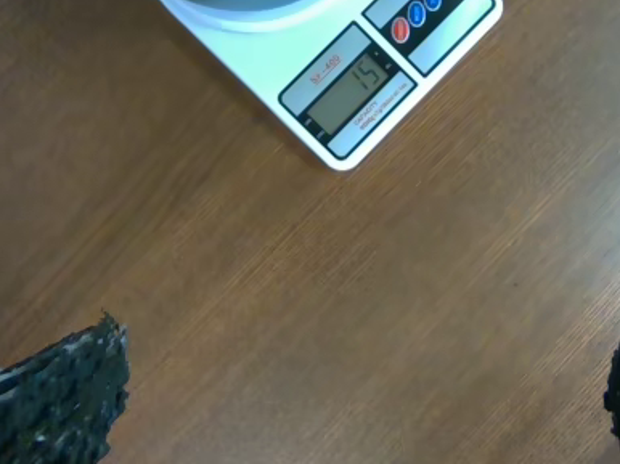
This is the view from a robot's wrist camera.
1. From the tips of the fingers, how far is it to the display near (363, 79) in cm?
roughly 24.2cm
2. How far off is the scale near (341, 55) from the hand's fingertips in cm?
roughly 24.7cm
